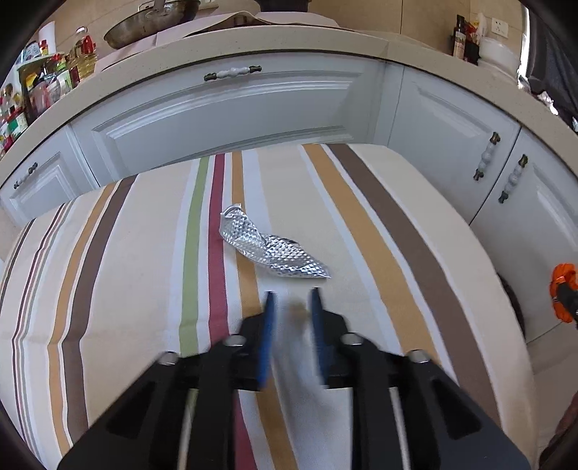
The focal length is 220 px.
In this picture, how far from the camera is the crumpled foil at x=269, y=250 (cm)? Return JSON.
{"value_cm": 13.9}
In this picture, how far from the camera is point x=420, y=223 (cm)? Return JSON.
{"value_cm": 17.5}
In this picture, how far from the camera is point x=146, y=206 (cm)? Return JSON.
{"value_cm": 19.3}
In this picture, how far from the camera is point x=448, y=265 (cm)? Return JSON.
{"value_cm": 14.6}
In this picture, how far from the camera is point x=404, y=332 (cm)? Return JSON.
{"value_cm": 11.6}
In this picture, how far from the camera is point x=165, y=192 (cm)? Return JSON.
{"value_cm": 20.6}
